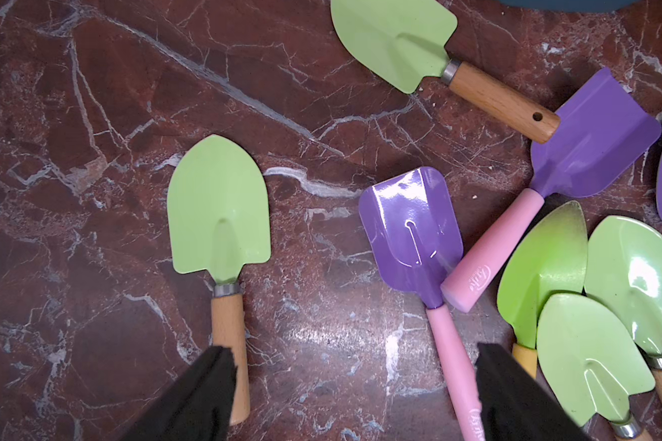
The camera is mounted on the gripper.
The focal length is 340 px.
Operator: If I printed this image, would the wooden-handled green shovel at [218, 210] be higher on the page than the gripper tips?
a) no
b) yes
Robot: b
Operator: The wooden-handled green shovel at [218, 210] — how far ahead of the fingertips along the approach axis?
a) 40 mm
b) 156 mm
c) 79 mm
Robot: b
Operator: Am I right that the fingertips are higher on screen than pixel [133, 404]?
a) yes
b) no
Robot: a
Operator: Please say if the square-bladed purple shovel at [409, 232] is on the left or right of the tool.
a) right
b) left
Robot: a
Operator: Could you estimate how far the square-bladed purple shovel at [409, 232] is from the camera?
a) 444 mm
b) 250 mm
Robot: b
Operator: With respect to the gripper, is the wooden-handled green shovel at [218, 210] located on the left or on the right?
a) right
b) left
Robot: b
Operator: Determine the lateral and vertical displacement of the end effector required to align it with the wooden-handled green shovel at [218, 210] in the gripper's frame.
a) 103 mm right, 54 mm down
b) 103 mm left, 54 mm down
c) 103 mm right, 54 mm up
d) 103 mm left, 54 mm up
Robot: b
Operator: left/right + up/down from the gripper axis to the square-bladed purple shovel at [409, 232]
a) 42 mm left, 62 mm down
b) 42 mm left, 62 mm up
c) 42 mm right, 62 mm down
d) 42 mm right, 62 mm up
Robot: c
